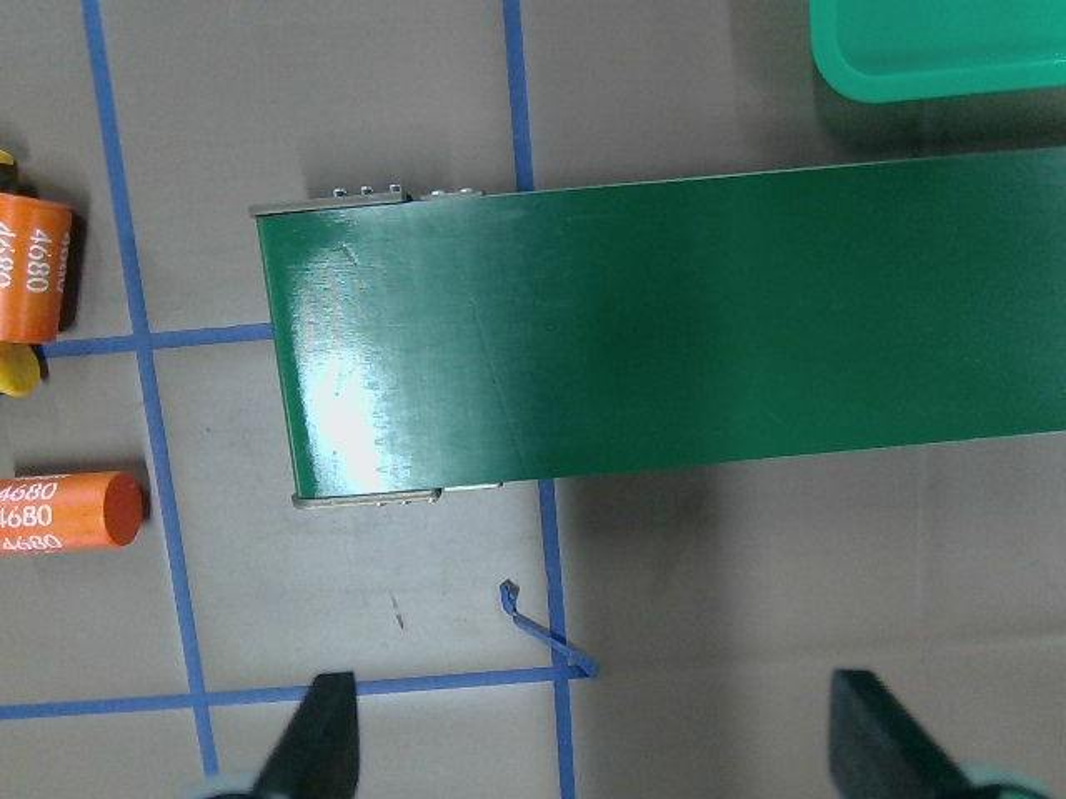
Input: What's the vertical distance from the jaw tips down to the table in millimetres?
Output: 327 millimeters
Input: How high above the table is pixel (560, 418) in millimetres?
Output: 74 millimeters
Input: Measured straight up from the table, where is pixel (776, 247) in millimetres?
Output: 73 millimeters
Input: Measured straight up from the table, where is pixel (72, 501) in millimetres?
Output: 43 millimeters
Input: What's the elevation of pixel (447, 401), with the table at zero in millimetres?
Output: 74 millimeters
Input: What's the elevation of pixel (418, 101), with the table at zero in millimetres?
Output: 0 millimeters
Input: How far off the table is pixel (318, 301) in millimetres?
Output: 73 millimeters
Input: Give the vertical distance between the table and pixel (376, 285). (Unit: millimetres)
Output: 73 millimeters
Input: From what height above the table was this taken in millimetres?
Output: 475 millimeters
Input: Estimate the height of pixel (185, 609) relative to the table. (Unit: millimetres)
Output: 0 millimeters
